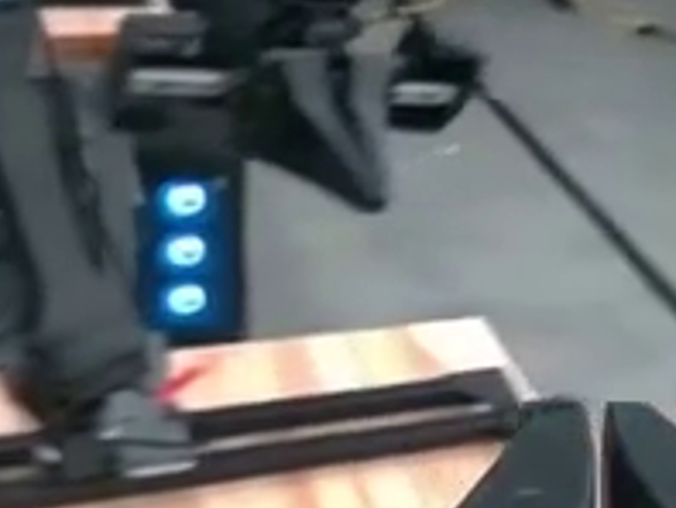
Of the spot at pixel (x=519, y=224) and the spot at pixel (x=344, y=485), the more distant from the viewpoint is the spot at pixel (x=519, y=224).
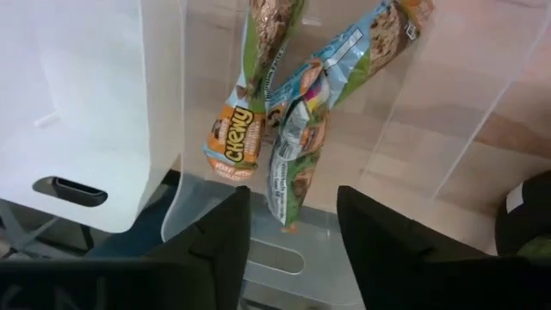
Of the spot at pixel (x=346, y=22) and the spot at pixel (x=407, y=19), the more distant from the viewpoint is the spot at pixel (x=346, y=22).
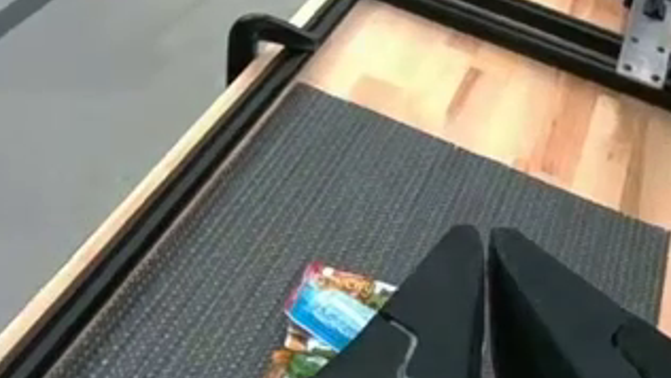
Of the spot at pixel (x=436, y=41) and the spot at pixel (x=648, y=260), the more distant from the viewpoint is the spot at pixel (x=436, y=41).
